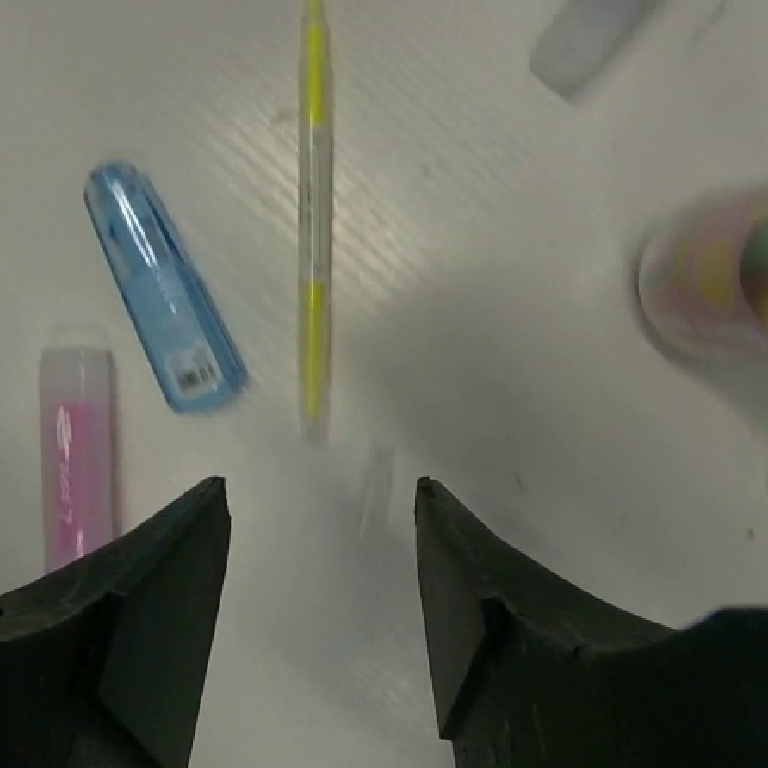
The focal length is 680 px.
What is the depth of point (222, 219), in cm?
22.3
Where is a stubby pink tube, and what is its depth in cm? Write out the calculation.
Pixel: (76, 374)
Edges: (42, 459), (113, 458)
Apparent size = √((113 - 42)² + (459 - 458)²) = 71 px
True size ≈ 2.3 cm
Depth = focal length × true size / apparent size = 680 × 2.3 / 71 = 22.0 cm
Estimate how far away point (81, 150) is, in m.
0.224
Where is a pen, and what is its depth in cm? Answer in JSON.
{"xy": [317, 95], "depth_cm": 21.3}
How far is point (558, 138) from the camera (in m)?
0.210
